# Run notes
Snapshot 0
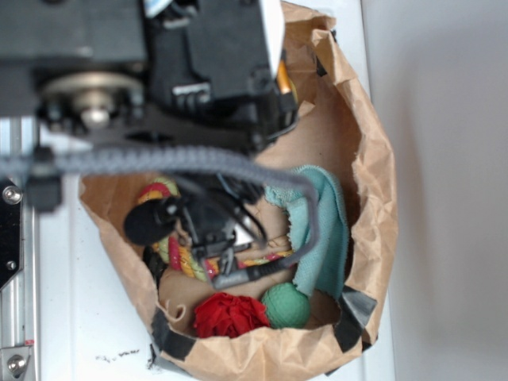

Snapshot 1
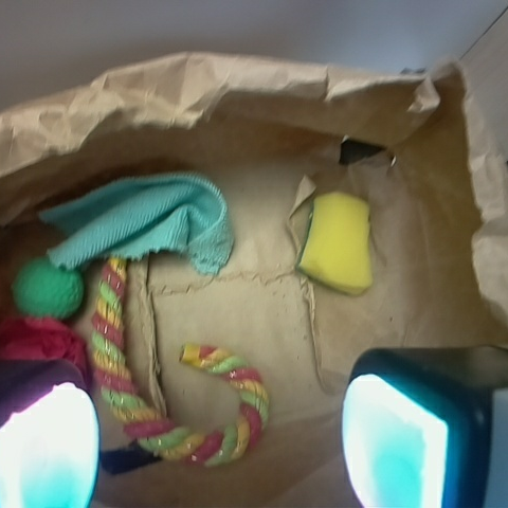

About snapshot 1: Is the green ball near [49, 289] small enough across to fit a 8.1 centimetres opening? Yep
